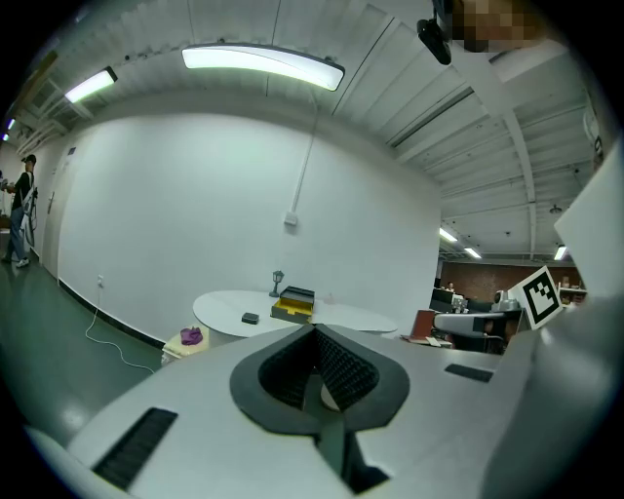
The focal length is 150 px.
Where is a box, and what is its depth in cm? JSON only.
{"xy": [295, 304], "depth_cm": 82.6}
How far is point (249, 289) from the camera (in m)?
1.028
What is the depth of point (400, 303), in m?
1.440
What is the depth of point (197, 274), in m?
0.922
